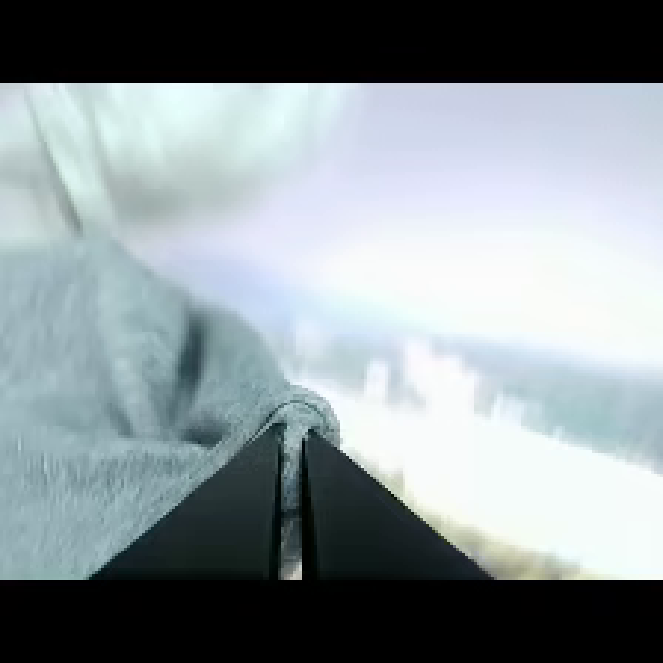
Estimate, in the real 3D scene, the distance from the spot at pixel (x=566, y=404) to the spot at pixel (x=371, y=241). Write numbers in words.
twenty-three centimetres
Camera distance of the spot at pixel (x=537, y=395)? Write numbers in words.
fifty-three centimetres
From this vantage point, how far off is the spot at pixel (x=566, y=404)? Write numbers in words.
fifty-three centimetres
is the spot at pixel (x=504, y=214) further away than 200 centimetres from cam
no
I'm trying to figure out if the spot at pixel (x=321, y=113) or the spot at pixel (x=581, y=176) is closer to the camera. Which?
the spot at pixel (x=581, y=176)
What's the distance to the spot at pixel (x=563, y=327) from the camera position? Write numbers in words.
fifty-six centimetres
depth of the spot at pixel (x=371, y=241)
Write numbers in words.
sixty-four centimetres
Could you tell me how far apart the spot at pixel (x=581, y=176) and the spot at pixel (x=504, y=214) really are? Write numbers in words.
eight centimetres
